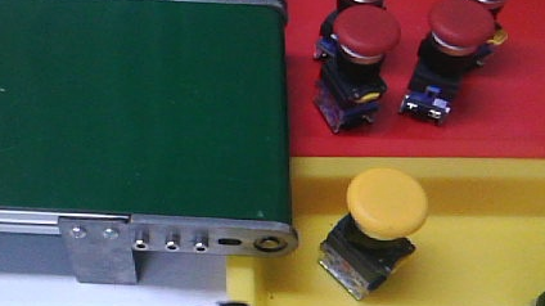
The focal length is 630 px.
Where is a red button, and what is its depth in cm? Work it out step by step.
Pixel: (365, 30)
Opposite edges: (334, 30), (400, 30)
Size in pixels = 400 - 334 = 66 px
Real size ~ 3.7 cm
Distance from the camera = focal length * real size / size in pixels = 630 * 3.7 / 66 = 35.3 cm
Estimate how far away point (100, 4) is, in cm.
37.1
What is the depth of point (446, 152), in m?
0.37
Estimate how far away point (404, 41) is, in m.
0.46
